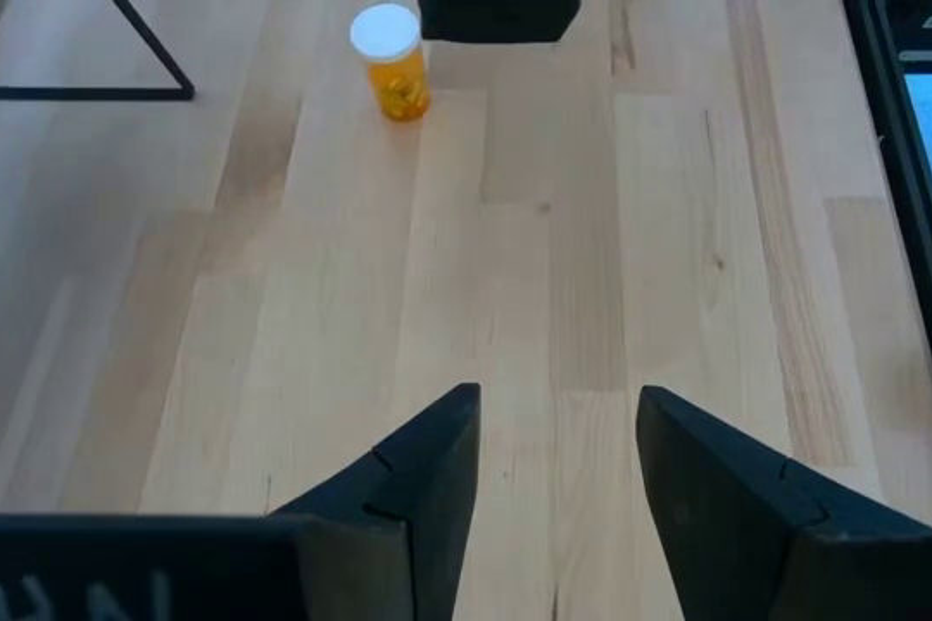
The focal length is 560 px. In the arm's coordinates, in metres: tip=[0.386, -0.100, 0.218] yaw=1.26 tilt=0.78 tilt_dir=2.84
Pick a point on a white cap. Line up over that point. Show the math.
White cap: pixel (385, 33)
Spot straight below the gripper: (533, 515)
Offset right in the image ≈ -0.090 m
Offset up in the image ≈ 0.285 m
Image right, in the arm's axes = (cos(yaw), sin(yaw)) = (cos(1.26), sin(1.26)) = (0.306, 0.952)
Image up, in the arm's axes = (-sin(yaw), cos(yaw)) = (-0.952, 0.306)
Move = offset right × image right + offset up × image up = -0.090 × (0.306, 0.952) + 0.285 × (-0.952, 0.306) = (-0.299, 0.002) m
Goal = tip + move = (0.386, -0.100) + (-0.299, 0.002) = (0.087, -0.098) m
Distance to move = √((-0.299)² + 0.002²) = 0.299 m
Already lined up (within 0.02 m)? 0.299 ≥ 0.02, so no
